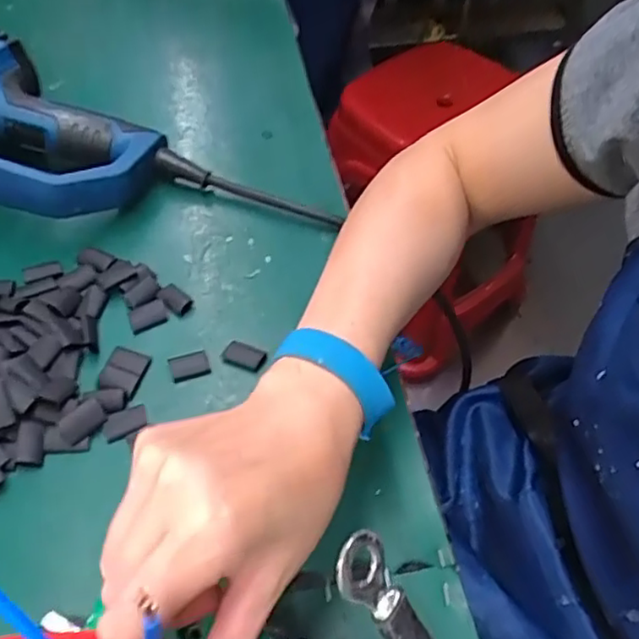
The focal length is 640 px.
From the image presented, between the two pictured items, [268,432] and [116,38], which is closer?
[268,432]

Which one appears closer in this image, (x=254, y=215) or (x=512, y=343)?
(x=254, y=215)

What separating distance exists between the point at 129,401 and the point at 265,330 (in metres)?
0.09

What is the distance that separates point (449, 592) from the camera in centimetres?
32.2

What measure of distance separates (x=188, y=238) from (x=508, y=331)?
108.0cm

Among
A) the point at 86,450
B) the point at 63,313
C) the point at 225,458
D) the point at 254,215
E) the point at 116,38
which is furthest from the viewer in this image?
the point at 116,38

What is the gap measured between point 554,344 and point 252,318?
1.14 m

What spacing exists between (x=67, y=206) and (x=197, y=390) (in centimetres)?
16.6

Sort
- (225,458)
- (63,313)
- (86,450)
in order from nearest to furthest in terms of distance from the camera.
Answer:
(225,458), (86,450), (63,313)

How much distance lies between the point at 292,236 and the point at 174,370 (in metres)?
0.14

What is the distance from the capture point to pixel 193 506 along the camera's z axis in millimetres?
216

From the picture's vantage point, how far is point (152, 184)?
18.83 inches

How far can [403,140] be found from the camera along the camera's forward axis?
1003 millimetres

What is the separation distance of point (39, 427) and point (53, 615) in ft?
0.34

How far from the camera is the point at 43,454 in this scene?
14.12 inches

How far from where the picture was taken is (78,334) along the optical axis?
39.6 centimetres

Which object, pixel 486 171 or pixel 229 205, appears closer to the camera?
pixel 486 171

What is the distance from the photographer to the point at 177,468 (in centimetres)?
22.6

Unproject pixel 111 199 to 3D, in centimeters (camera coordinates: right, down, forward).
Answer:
(-15.0, -8.7, 45.9)

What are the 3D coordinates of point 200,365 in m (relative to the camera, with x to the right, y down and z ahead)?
(-0.074, 0.029, 0.396)

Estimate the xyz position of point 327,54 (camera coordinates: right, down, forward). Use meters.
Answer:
(0.012, -0.380, 0.917)

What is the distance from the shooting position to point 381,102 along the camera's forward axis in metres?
1.01

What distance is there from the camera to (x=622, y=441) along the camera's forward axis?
25.7cm
